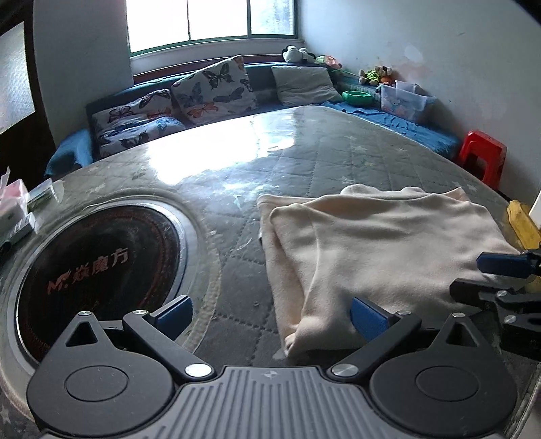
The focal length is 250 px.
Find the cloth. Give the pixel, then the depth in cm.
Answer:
[372, 243], 20.1 cm

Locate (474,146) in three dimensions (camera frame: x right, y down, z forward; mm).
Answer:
(1329, -597, 1171)

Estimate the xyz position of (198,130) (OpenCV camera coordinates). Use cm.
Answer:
(-16.2, -23.3, 49.8)

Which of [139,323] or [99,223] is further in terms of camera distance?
[99,223]

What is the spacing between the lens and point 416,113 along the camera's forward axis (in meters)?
1.557

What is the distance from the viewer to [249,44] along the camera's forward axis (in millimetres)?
2232

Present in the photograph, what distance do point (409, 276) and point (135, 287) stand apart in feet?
0.755

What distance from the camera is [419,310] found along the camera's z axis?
15.0 cm

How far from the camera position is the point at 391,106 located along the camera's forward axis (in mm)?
1709

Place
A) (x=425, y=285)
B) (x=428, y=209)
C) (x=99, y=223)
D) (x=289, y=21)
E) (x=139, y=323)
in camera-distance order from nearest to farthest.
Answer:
(x=139, y=323), (x=425, y=285), (x=428, y=209), (x=99, y=223), (x=289, y=21)

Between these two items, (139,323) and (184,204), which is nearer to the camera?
(139,323)

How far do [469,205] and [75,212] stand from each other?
539 mm

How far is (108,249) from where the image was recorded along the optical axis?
238 mm

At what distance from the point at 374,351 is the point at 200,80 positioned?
2030 millimetres

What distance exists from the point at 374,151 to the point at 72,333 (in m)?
0.456

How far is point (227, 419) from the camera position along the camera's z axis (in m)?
0.042

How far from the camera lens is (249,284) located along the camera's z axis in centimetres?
19.9

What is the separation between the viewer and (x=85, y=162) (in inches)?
42.15
